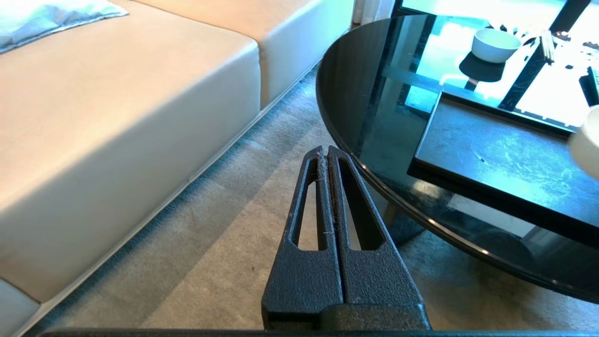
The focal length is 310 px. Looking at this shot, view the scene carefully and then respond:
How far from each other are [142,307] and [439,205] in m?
0.744

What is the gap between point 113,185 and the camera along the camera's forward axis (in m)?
0.626

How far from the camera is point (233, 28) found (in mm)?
953

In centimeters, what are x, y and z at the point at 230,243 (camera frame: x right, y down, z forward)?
(-20.3, 20.3, 90.9)

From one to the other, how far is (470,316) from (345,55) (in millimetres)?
744

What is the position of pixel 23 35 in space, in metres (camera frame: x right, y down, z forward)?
(-0.672, -0.340, 0.740)

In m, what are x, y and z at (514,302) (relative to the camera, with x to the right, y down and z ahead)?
(0.576, 0.341, 0.810)

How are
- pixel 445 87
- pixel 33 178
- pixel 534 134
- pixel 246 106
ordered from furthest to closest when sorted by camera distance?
pixel 246 106
pixel 445 87
pixel 534 134
pixel 33 178

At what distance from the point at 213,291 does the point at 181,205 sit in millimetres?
317

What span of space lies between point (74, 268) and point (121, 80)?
0.416 m

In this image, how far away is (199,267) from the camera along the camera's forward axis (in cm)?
85.1

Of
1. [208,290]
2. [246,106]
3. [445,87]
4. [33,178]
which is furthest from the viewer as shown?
[246,106]

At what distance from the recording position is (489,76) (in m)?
0.762

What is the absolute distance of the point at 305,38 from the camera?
1187 millimetres

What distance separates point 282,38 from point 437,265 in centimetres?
86.1

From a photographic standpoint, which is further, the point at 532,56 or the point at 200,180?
the point at 200,180

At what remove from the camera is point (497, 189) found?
1.576 ft

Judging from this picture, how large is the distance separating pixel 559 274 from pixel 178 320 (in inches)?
30.29

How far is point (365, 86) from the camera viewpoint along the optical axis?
2.299ft

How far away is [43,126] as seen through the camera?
1.855ft

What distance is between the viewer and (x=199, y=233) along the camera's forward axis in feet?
3.038

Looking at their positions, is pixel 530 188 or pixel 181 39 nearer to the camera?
pixel 530 188

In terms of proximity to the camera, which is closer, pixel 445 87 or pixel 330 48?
pixel 445 87
